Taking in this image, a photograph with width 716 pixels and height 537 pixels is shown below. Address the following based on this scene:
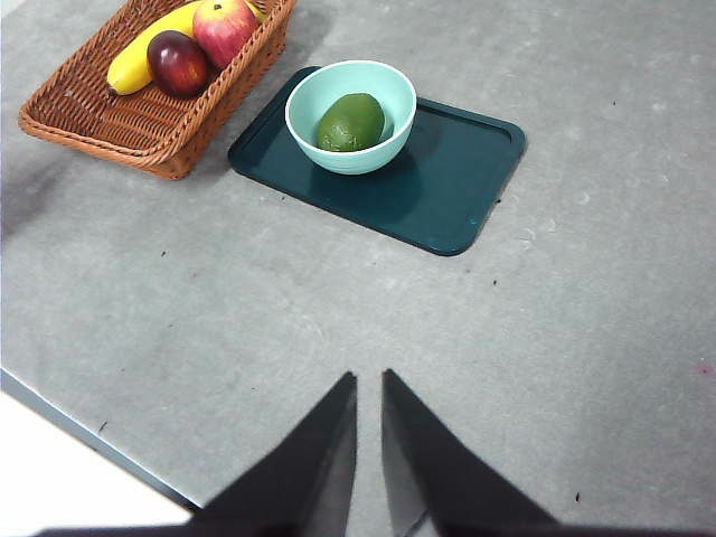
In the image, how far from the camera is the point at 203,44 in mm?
537

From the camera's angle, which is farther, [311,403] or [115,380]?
[115,380]

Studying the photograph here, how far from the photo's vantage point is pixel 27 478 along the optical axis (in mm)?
378

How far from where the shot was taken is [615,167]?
1.520ft

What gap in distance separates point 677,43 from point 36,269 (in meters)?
0.688

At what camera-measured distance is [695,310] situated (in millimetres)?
386

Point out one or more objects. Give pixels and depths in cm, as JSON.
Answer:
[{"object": "avocado", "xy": [349, 122], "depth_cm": 45.9}]

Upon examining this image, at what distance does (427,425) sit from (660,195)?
436 millimetres

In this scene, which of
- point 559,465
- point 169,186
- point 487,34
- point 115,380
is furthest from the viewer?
point 487,34

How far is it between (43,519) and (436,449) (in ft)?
1.309

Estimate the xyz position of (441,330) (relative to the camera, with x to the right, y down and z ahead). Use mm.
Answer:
(59, 51, 401)

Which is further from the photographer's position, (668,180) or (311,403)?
(668,180)

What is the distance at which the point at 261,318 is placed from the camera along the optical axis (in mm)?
424

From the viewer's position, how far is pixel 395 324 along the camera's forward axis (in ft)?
1.338

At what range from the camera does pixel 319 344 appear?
406mm

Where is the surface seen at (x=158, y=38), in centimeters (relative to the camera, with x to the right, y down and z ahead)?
(-21.5, -23.6, 52.2)

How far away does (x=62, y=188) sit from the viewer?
1.739ft

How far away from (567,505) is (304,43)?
549 mm
